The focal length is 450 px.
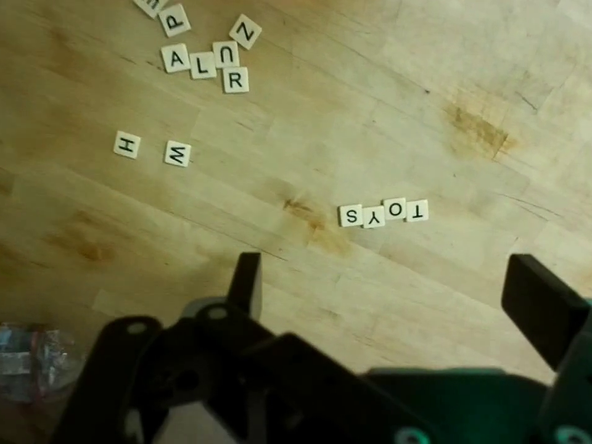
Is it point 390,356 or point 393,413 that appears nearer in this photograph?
point 393,413

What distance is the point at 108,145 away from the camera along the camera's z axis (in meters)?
0.37

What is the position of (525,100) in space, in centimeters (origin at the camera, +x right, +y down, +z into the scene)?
(18.3, -9.7, 36.2)

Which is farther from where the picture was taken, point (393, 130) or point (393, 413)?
point (393, 130)

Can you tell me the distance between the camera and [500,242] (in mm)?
402

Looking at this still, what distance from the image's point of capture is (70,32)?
0.34 meters

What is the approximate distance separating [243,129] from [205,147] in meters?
0.04

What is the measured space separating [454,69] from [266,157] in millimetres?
163

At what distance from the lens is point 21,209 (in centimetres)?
38.6

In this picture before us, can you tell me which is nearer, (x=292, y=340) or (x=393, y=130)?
(x=292, y=340)

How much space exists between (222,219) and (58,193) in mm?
139

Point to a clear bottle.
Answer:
[15,361]

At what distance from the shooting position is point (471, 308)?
42.4 cm

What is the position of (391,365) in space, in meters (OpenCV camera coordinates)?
(0.093, 0.141, 0.443)

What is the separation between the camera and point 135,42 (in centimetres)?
34.4

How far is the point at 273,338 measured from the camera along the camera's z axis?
97mm

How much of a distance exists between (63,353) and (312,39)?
0.35 meters

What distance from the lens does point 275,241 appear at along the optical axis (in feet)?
1.31
